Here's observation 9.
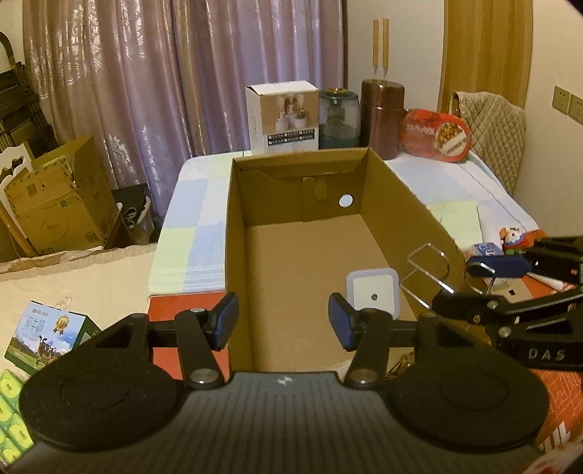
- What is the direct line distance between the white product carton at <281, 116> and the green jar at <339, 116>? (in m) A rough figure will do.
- Roughly 0.14 meters
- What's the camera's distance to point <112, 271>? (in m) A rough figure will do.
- Roughly 0.74 meters
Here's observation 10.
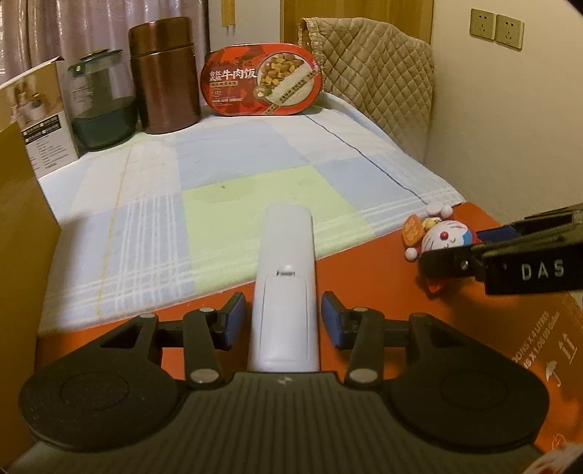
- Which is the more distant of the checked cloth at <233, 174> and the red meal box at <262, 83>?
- The red meal box
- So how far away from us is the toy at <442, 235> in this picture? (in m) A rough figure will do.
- Roughly 0.16 meters
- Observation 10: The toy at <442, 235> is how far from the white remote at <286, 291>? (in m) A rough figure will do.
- Roughly 0.11 meters
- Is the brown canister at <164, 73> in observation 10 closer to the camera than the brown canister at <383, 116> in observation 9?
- Yes
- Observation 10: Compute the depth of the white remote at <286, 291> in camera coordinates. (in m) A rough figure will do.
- Roughly 0.15 meters
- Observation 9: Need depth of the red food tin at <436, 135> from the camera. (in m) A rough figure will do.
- Roughly 0.61 meters
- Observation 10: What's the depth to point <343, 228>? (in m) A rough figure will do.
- Roughly 0.22 meters
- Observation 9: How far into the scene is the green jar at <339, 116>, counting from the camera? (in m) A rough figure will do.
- Roughly 0.56 meters
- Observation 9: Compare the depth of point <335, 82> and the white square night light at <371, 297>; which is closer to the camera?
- The white square night light at <371, 297>
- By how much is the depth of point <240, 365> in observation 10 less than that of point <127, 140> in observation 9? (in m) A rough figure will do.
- 1.21 meters
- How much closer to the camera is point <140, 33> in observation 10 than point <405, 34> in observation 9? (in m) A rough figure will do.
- 0.41 meters
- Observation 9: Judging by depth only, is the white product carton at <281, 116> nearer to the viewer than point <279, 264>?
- No
